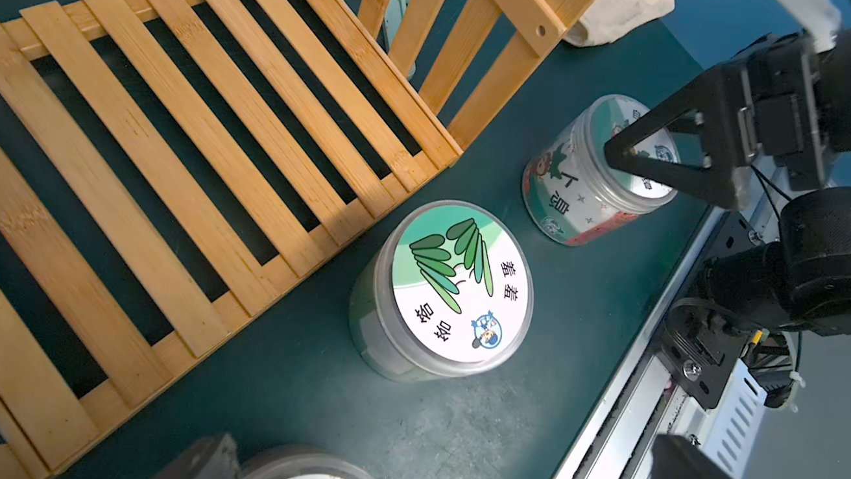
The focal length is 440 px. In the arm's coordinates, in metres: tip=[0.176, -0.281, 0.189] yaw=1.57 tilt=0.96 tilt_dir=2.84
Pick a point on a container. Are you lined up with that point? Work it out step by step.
Container: pixel (443, 286)
Going straight down, the gripper lands at: (319, 428)
Gap right in the image ≈ 0.040 m
Gap up in the image ≈ 0.058 m
Image right, in the arm's axes = (cos(yaw), sin(yaw)) = (cos(1.57), sin(1.57)) = (0.001, 1.000)
Image up, in the arm's axes = (-sin(yaw), cos(yaw)) = (-1.000, 0.001)
Move = gap right · image right + gap up · image up = 0.040 · (0.001, 1.000) + 0.058 · (-1.000, 0.001) = (-0.058, 0.040) m
Target = tip + move = (0.176, -0.281) + (-0.058, 0.040) = (0.118, -0.241) m
Length of the move = √((-0.058)² + 0.040²) = 0.070 m
Lined up (within 0.02 m)? 0.070 ≥ 0.02, so no
